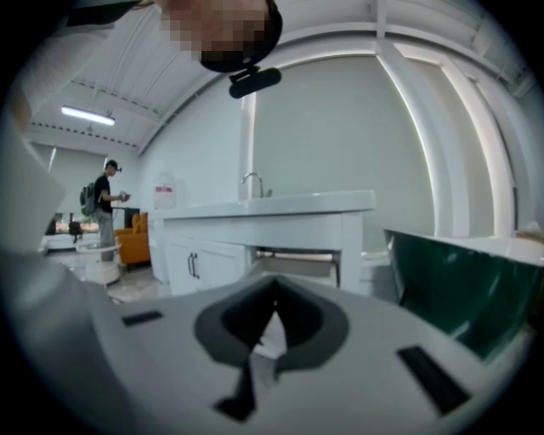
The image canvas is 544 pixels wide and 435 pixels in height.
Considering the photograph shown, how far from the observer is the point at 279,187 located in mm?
1070

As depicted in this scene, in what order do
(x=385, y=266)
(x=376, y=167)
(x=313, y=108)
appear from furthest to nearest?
(x=313, y=108) → (x=376, y=167) → (x=385, y=266)

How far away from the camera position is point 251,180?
1160mm

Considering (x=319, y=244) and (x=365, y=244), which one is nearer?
(x=319, y=244)

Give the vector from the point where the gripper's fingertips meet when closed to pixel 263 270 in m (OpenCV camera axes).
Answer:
(-0.028, 0.143, 0.320)

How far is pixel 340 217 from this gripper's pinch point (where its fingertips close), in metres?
0.262

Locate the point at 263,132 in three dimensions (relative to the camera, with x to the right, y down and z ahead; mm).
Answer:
(-106, -810, 1133)

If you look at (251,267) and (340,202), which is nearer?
(340,202)

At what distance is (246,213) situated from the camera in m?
0.387

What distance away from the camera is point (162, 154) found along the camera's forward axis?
5.834 feet

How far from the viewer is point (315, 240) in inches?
12.71

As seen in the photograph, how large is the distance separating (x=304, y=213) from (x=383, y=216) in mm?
819

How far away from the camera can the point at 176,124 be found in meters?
1.635

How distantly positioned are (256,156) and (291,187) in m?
0.472

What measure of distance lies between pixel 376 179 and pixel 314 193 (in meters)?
0.471

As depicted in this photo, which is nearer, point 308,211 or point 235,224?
point 308,211

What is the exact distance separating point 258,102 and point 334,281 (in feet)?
5.590

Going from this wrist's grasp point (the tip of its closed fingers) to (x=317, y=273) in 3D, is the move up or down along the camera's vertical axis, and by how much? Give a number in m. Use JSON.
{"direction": "down", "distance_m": 0.133}

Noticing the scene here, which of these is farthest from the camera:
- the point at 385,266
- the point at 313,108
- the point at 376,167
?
the point at 313,108

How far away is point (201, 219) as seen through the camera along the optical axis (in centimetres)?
48.9

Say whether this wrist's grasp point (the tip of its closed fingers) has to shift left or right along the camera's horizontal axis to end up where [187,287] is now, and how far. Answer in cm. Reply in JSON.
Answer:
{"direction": "left", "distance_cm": 45.5}

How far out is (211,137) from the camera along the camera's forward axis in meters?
1.181

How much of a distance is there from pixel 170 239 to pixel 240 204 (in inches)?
21.62

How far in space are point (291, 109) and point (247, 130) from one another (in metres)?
0.473

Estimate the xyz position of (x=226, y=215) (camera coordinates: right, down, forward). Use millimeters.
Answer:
(-158, 3, 413)

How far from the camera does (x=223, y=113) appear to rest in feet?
3.691

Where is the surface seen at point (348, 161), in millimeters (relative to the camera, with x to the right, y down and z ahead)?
(562, -395, 844)
